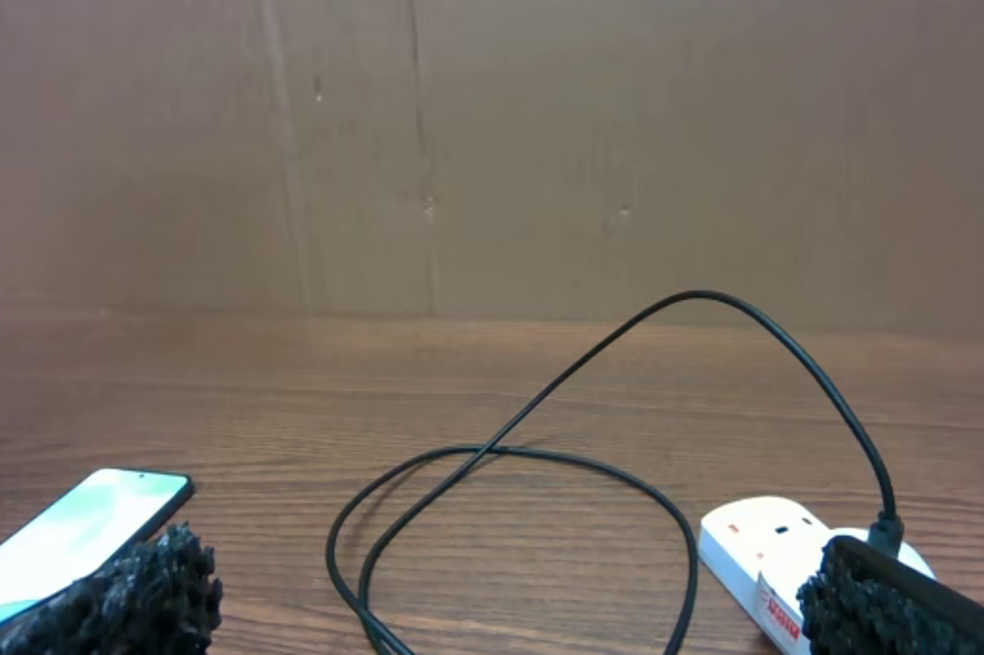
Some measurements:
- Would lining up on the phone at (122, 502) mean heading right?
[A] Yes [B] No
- [B] No
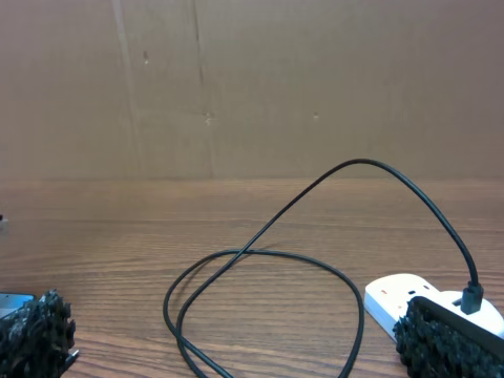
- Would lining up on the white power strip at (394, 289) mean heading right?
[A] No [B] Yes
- [B] Yes
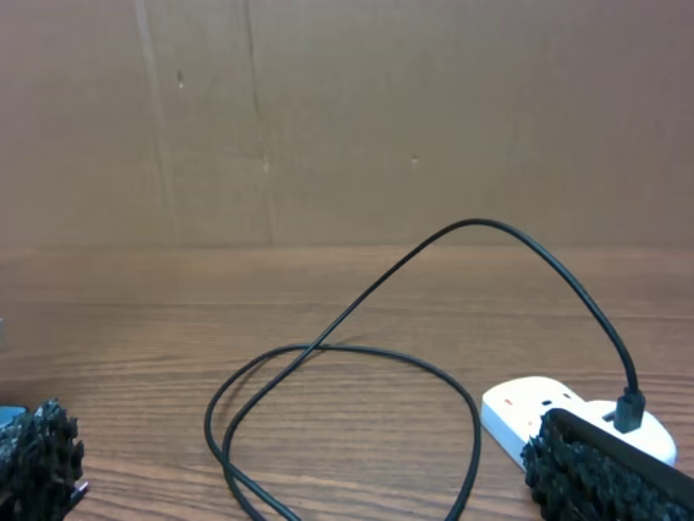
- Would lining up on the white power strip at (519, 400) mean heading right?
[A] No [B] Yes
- [B] Yes
